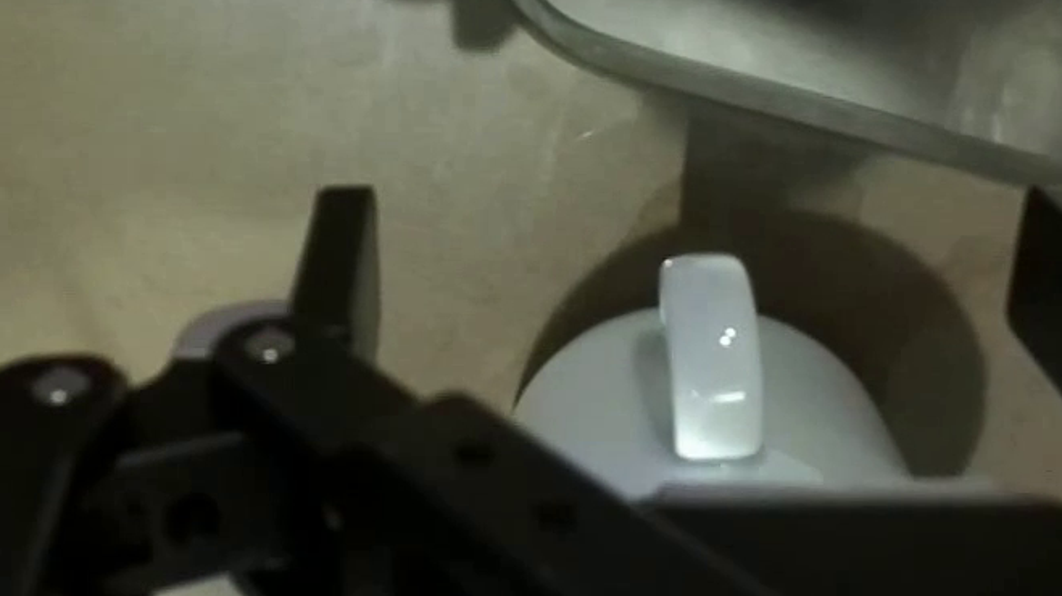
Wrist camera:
open gripper how much for the handle? 1.3 cm
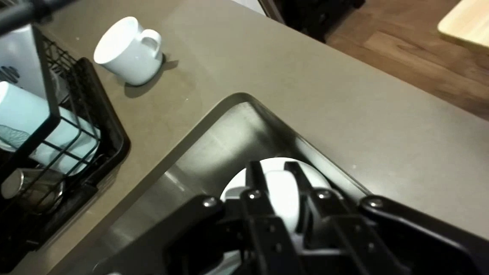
open gripper how much for the white mug located at x=127, y=50? 9.6 cm
